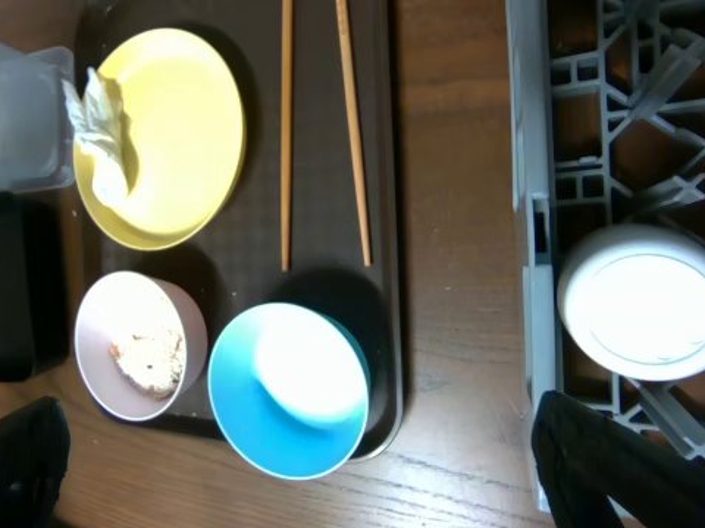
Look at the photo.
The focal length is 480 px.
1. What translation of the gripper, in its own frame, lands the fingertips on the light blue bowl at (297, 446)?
right 0.1 inches, down 7.7 inches, forward 7.4 inches
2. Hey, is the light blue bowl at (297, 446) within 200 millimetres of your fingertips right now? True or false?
false
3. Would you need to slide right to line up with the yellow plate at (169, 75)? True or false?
false
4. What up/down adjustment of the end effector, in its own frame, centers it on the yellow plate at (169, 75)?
up 1.9 inches
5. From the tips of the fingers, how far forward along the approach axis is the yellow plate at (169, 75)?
14.3 inches
